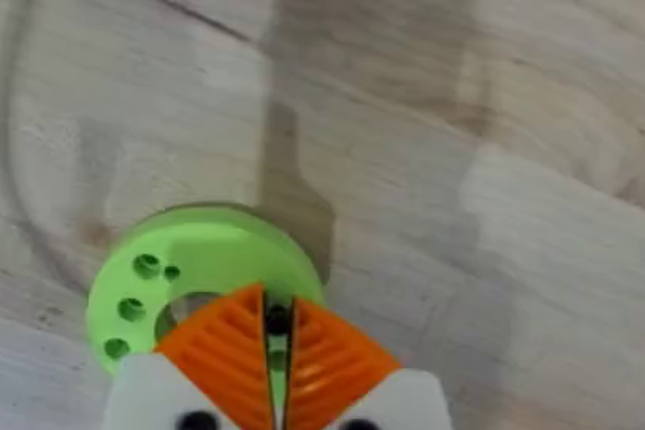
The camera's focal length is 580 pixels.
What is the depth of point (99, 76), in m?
0.188
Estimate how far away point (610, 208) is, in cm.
20.7
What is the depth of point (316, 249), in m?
0.217
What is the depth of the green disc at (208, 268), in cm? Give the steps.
Real size ≈ 7.7 cm
Edges: (88, 308), (293, 241)
Size in pixels = √((293 − 88)² + (308 − 241)²) = 216 px
Distance = focal length × real size ÷ size in pixels = 580 × 7.7 ÷ 216 = 20.7 cm
